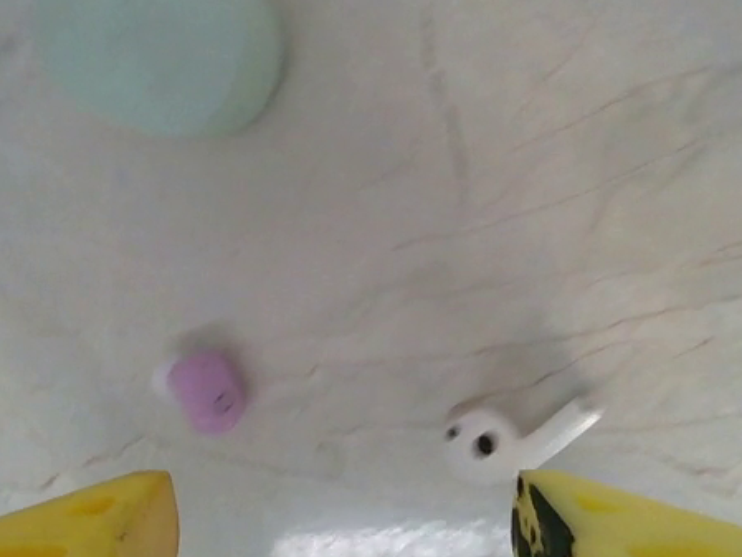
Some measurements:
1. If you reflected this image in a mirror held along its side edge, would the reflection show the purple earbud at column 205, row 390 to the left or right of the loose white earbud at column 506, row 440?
right
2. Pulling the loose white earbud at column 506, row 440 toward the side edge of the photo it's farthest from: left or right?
left
